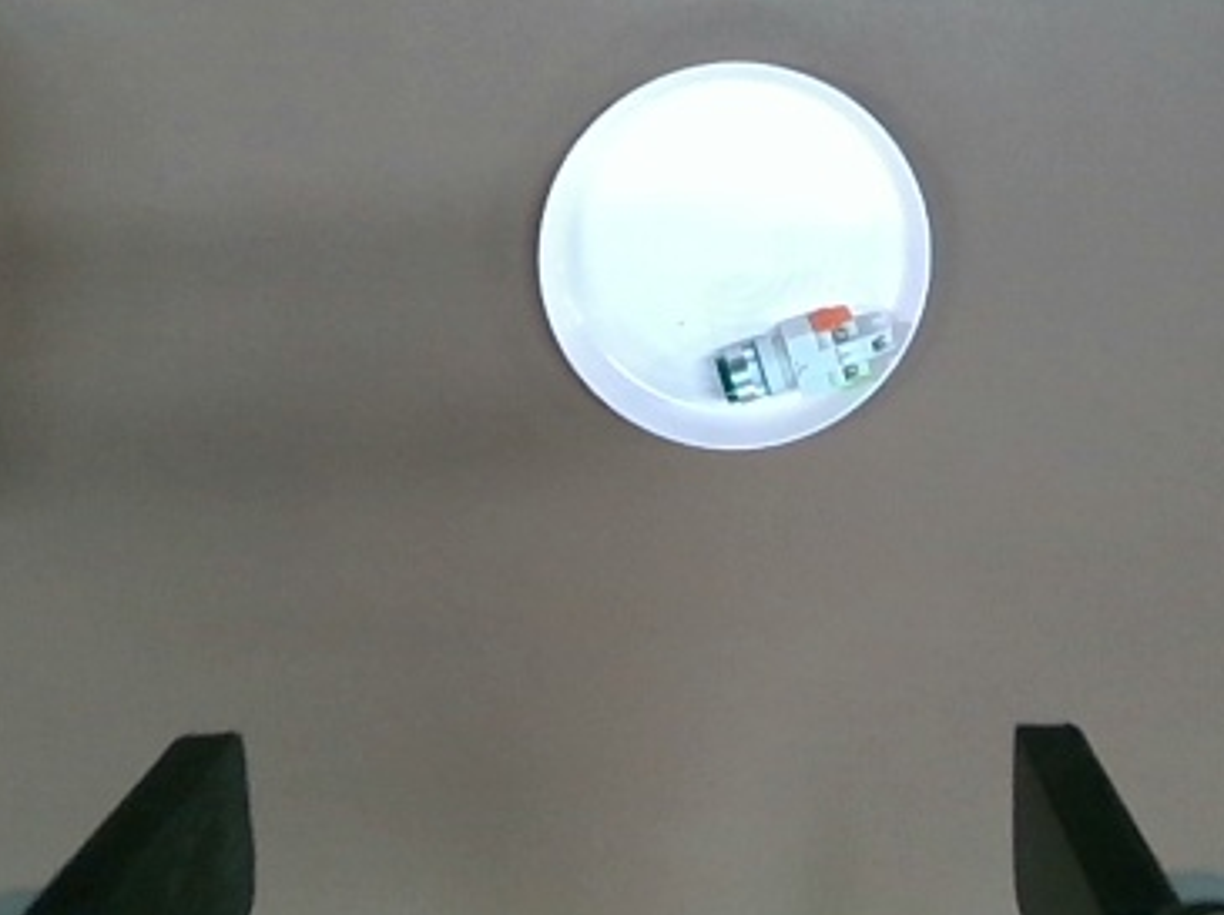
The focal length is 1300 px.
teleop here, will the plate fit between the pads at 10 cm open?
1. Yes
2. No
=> 2.
